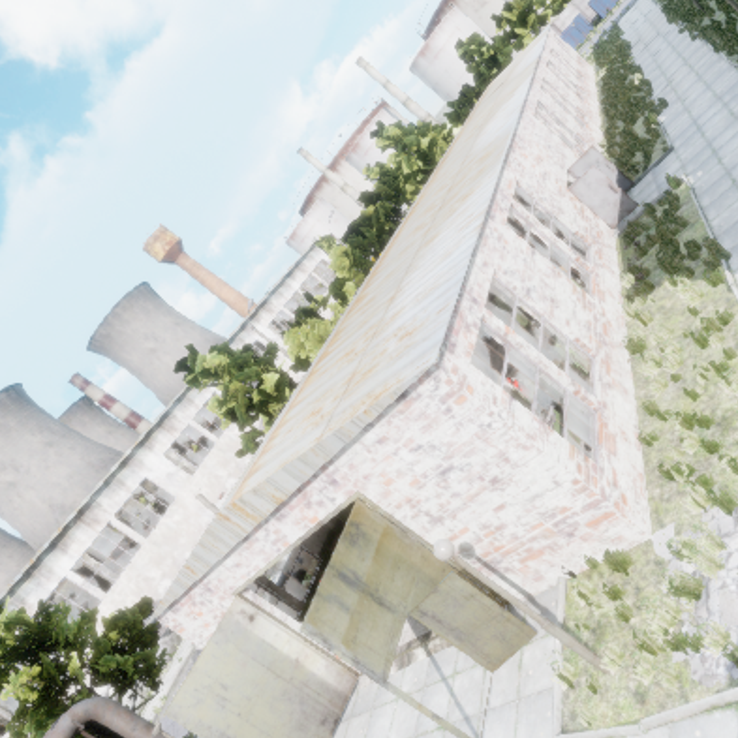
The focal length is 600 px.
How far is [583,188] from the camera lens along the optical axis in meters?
20.4

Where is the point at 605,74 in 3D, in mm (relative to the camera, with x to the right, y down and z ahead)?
(16084, -20088, 39249)

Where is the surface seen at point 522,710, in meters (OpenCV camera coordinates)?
(2.64, 5.78, 10.54)

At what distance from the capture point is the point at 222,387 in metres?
29.4

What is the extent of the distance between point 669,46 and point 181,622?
35333 mm

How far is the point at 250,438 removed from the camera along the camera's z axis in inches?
1194

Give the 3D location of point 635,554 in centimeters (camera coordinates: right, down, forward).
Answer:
(463, 319, 1052)

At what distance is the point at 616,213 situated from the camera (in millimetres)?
20497

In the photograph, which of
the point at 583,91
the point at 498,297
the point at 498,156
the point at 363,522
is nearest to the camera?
the point at 363,522

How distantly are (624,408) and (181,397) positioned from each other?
134 feet

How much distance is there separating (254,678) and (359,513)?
20.0 feet

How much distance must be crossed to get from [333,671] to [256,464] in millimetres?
6127

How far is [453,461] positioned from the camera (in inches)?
421

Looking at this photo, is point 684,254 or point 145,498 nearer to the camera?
point 684,254

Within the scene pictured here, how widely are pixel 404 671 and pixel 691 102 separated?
2252 cm

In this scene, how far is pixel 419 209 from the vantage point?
24239 mm

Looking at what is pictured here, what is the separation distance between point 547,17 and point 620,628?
262ft

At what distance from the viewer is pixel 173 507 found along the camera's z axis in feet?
140

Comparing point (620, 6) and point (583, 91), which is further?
point (620, 6)

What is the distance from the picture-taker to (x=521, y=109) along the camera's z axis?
22.5 meters

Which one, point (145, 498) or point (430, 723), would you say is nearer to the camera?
point (430, 723)

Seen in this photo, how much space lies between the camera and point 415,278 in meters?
14.8

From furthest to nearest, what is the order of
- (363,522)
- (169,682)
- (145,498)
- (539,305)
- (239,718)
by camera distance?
(145,498) → (169,682) → (239,718) → (539,305) → (363,522)
